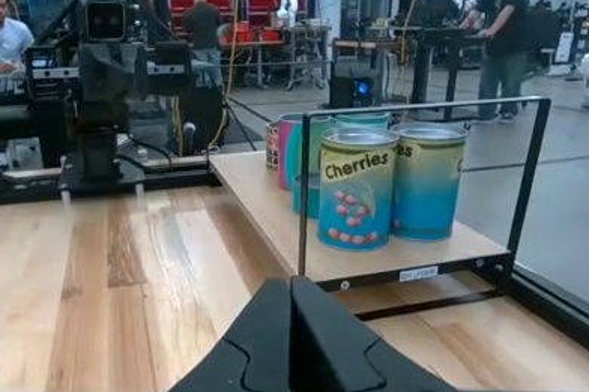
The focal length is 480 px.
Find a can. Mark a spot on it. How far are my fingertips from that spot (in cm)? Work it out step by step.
Where the fingertips would meet: at (285, 299), depth ≈ 10.9 cm
Can: at (358, 153), depth ≈ 41.0 cm
Ahead = object depth − fingertip depth = 41.0 − 10.9 = 30.1 cm
Right of the fingertips ≈ 9.1 cm
Down from the fingertips ≈ -7.2 cm
Total distance = √(ahead² + right² + down²) = √(30.1² + 9.1² + (-7.2)²) = 32.3 cm
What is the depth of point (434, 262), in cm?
41.7
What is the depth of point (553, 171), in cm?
349.3
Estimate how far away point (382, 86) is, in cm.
470.3
